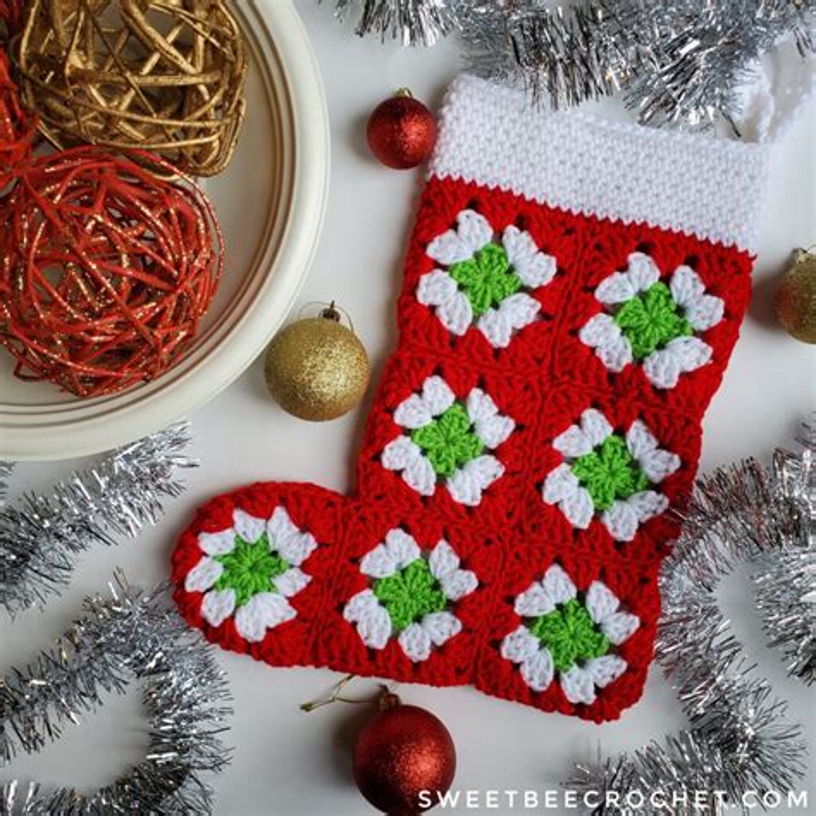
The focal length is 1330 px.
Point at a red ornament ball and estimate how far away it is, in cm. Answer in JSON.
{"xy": [401, 131], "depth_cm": 74.4}
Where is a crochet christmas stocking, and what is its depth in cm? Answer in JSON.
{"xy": [510, 422], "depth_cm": 78.4}
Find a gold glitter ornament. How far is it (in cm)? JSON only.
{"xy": [317, 367], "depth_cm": 73.8}
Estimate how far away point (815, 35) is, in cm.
74.4
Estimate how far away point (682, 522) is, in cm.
77.5
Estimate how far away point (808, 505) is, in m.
0.749
